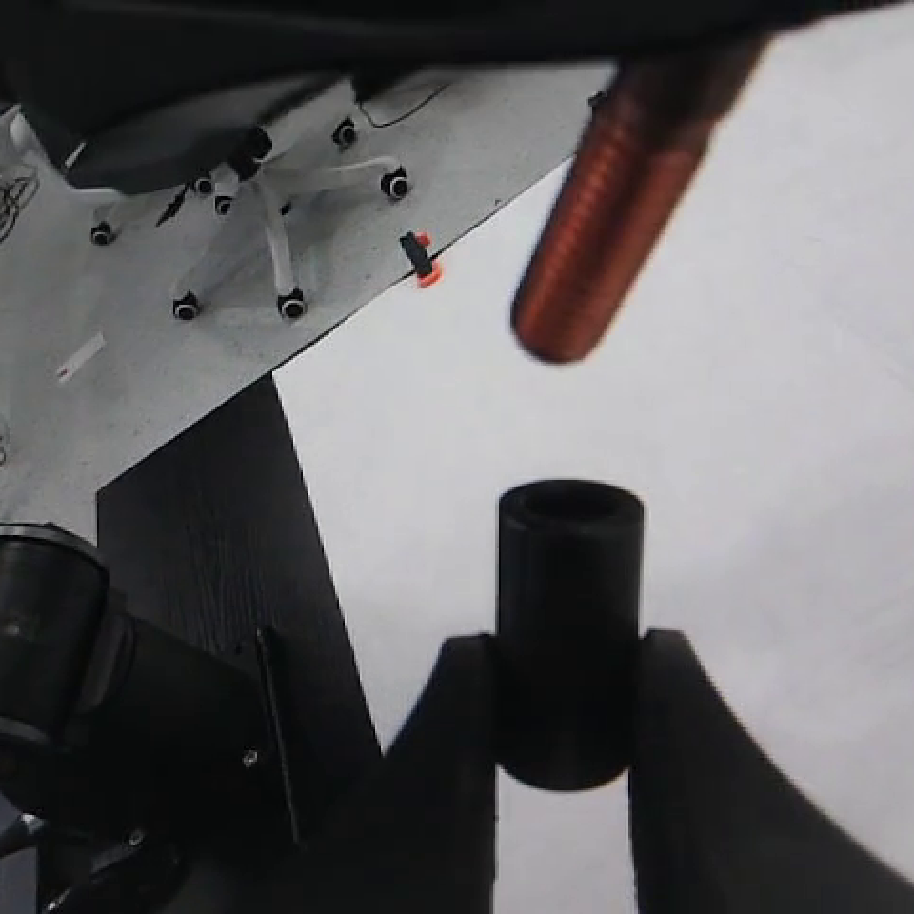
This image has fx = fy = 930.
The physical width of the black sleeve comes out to 1.7 cm.
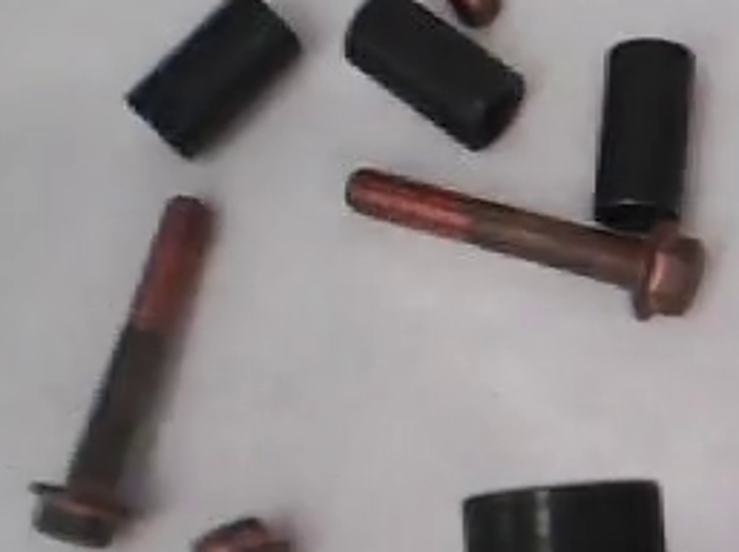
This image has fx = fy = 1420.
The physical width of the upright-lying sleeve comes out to 1.7 cm.
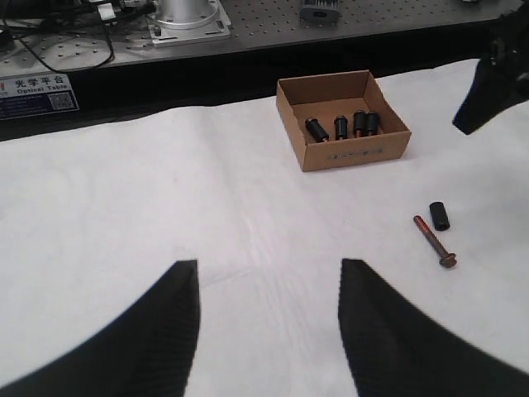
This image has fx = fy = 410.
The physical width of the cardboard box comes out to 16.2 cm.
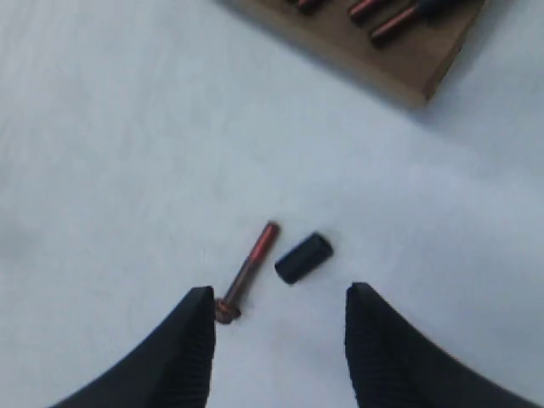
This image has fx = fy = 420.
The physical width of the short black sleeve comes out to 1.8 cm.
